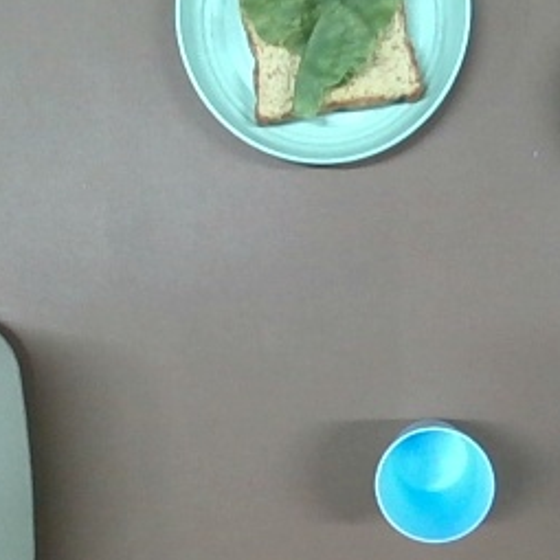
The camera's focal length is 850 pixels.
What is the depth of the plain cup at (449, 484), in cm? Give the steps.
Physical size ≈ 8.2 cm
Opposite edges: (374, 484), (495, 484)
Size in the image = 495 - 374 = 121 px
Depth = focal length * physical size / size in the image = 850 * 8.2 / 121 = 57.6 cm
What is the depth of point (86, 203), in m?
0.615
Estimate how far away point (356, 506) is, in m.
0.642
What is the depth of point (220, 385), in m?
0.631
